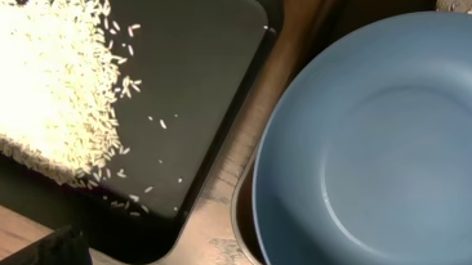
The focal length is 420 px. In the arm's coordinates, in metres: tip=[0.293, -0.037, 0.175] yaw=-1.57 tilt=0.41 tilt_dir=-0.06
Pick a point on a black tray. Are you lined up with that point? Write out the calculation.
Black tray: pixel (204, 4)
Where the gripper would land: (272, 148)
Offset right in the picture ≈ -0.045 m
Offset up in the picture ≈ 0.087 m
Picture right, in the arm's axes = (cos(yaw), sin(yaw)) = (cos(-1.57), sin(-1.57)) = (0.001, -1.000)
Picture up, in the arm's axes = (-sin(yaw), cos(yaw)) = (1.000, 0.001)
Move = offset right × picture right + offset up × picture up = -0.045 × (0.001, -1.000) + 0.087 × (1.000, 0.001) = (0.087, 0.045) m
New position = tip + move = (0.293, -0.037) + (0.087, 0.045) = (0.380, 0.008) m
Distance to move = √(0.087² + 0.045²) = 0.098 m
Lined up (within 0.02 m)? 0.098 ≥ 0.02, so no
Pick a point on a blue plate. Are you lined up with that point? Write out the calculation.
Blue plate: pixel (436, 138)
Where the gripper would land: (272, 148)
Offset right in the picture ≈ 0.108 m
Offset up in the picture ≈ 0.002 m
Picture right, in the arm's axes = (cos(yaw), sin(yaw)) = (cos(-1.57), sin(-1.57)) = (0.001, -1.000)
Picture up, in the arm's axes = (-sin(yaw), cos(yaw)) = (1.000, 0.001)
Move = offset right × picture right + offset up × picture up = 0.108 × (0.001, -1.000) + 0.002 × (1.000, 0.001) = (0.002, -0.108) m
New position = tip + move = (0.293, -0.037) + (0.002, -0.108) = (0.295, -0.145) m
Distance to move = √(0.002² + (-0.108)²) = 0.108 m
Lined up (within 0.02 m)? 0.108 ≥ 0.02, so no
